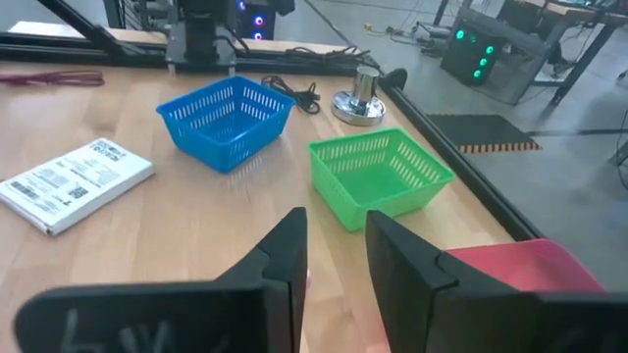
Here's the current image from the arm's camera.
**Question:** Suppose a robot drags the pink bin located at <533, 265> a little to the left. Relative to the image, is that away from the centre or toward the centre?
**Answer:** Toward the centre

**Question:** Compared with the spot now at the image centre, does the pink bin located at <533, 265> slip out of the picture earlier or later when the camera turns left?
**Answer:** Earlier

